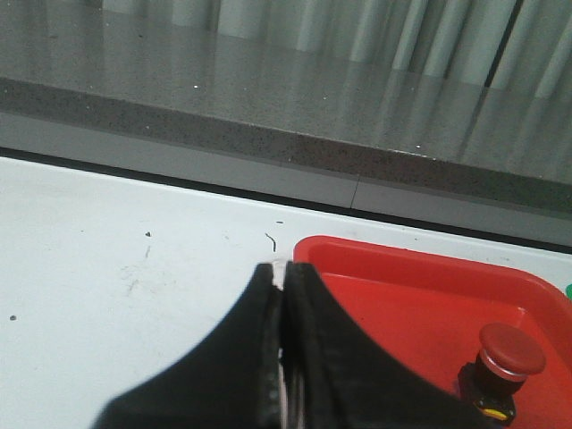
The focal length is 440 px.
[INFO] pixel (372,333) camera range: 37.1 cm.
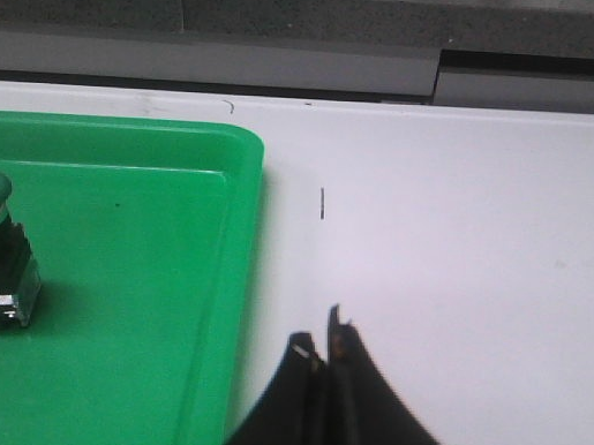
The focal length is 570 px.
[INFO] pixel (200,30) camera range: 48.2 cm.
